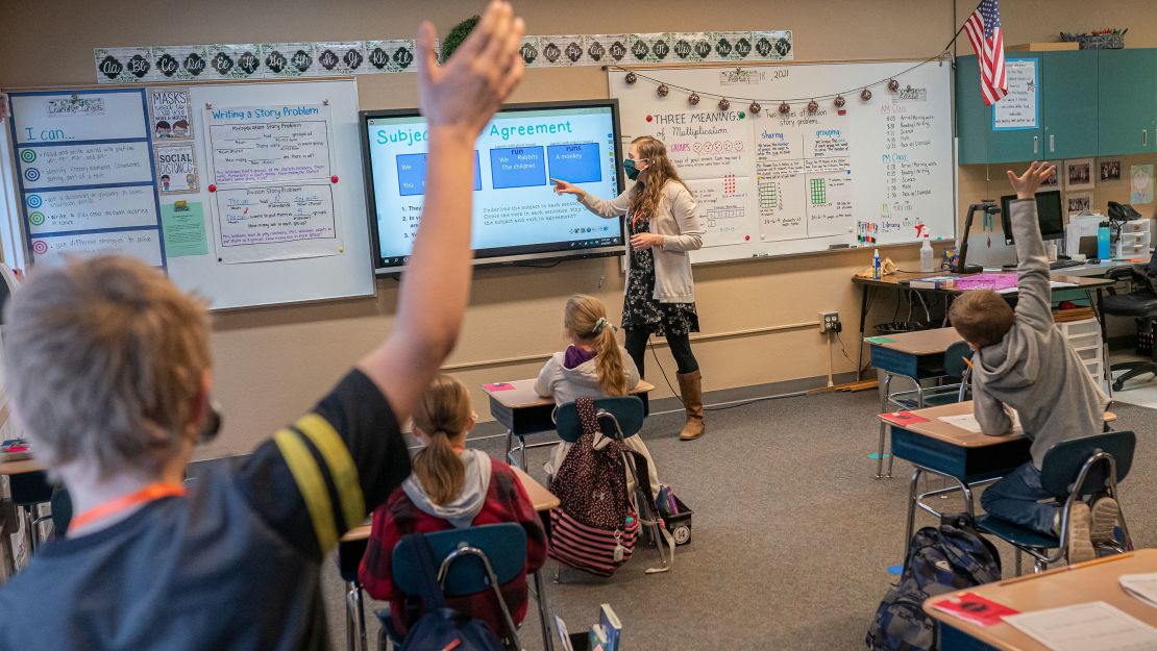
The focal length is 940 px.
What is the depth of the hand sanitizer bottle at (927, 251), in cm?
614.5
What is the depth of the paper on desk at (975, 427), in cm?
309.0
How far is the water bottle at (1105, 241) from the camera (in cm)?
634.4
